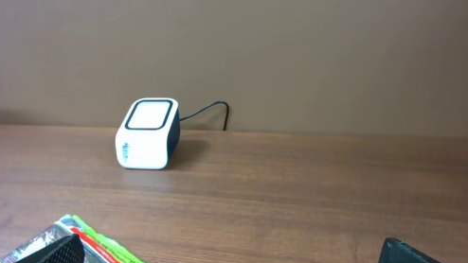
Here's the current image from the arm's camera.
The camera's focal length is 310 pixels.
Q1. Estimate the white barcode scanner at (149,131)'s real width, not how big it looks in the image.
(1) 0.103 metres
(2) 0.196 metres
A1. (1)

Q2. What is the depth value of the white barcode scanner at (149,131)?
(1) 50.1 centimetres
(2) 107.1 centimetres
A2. (1)

